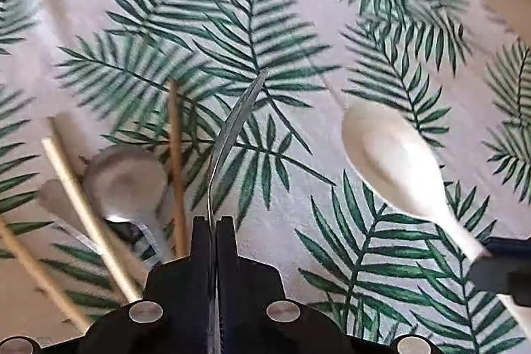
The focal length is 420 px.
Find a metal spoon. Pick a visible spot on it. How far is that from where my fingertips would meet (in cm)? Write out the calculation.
Where the fingertips would meet: pixel (212, 234), depth ≈ 13.1 cm
Metal spoon: pixel (125, 180), depth ≈ 21.0 cm
Forward = object depth − fingertip depth = 21.0 − 13.1 = 7.9 cm
Right of the fingertips ≈ -4.5 cm
Down from the fingertips ≈ -0.7 cm
Distance = √(forward² + right² + down²) = √(7.9² + (-4.5)² + (-0.7)²) = 9.1 cm
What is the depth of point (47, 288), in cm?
18.2
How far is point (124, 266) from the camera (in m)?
0.186
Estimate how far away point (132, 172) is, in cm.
21.4
